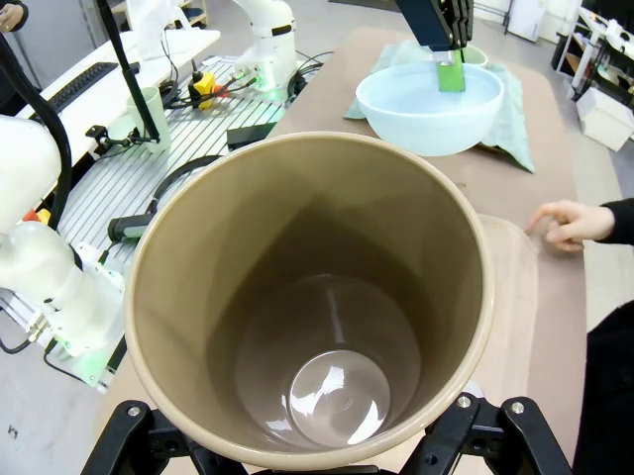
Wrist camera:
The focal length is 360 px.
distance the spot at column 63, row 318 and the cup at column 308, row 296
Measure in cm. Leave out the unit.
50.3

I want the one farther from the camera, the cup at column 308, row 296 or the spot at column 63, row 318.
spot at column 63, row 318

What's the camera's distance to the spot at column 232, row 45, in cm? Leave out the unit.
265.8

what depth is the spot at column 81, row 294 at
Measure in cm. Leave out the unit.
47.2

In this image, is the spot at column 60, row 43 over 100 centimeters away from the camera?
Yep

